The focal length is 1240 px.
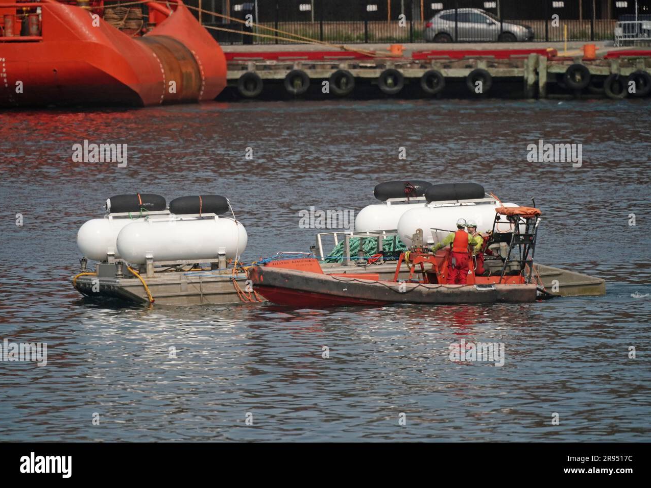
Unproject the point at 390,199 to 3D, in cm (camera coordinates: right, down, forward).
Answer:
(145, -99, 2780)

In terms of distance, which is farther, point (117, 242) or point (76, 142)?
point (76, 142)

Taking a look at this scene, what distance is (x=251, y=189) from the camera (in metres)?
40.8

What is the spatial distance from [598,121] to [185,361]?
4109 cm

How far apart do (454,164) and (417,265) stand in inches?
806

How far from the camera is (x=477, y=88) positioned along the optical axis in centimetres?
6868

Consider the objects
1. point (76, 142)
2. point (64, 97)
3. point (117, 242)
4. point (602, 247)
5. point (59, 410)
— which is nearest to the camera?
point (59, 410)

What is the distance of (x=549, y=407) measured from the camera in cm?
1836

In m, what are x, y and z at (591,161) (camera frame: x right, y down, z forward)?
(10.05, -3.12, 46.87)

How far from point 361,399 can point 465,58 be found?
169 feet

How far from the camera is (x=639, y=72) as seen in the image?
2630 inches

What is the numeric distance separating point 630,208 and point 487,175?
7.97 metres

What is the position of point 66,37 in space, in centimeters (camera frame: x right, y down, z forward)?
(-1257, -1003, 6026)

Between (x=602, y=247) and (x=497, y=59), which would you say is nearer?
(x=602, y=247)

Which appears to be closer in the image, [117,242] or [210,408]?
[210,408]

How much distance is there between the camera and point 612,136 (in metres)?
53.2

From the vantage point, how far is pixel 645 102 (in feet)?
217

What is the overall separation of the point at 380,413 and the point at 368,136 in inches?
1467

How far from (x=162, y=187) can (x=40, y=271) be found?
1300cm

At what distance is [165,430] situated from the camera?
57.7 ft

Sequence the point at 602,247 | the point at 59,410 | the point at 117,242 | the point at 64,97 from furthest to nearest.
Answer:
the point at 64,97 → the point at 602,247 → the point at 117,242 → the point at 59,410
